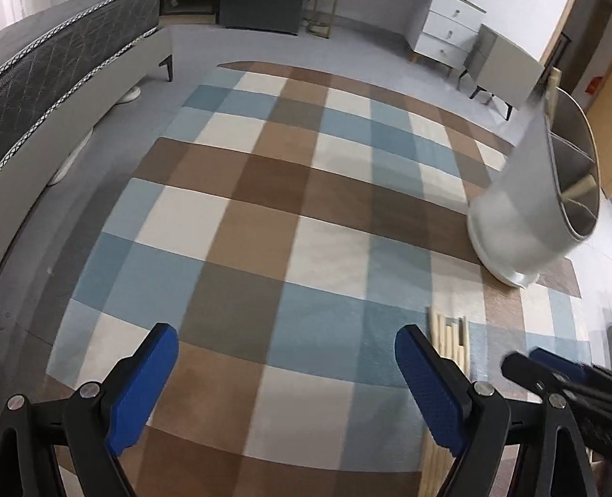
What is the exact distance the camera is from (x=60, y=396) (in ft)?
0.434

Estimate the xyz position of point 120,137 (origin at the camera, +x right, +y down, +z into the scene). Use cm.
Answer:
(-56.3, -34.6, 72.9)

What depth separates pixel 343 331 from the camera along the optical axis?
20.3 cm

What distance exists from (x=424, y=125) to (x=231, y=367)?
39.6 centimetres

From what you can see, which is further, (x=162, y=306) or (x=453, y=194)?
(x=453, y=194)

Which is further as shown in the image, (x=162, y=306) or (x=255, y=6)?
(x=255, y=6)

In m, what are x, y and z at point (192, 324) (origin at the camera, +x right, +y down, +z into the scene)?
(-0.077, 0.052, 0.185)

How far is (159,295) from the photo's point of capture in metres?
0.190

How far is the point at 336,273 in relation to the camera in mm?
227

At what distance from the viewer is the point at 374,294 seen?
0.733ft

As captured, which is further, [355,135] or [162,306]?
[355,135]

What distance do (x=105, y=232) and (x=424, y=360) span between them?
243 millimetres

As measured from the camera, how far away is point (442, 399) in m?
0.073

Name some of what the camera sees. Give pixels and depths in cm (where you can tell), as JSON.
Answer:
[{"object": "holder", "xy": [521, 202], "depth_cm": 19.8}, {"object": "white dresser", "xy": [449, 16]}, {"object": "chopsticks", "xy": [449, 336], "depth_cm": 21.2}]

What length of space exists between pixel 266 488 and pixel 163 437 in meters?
0.073

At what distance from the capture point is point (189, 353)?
0.174 metres

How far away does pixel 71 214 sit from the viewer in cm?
56.6

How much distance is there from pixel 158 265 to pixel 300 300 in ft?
0.359
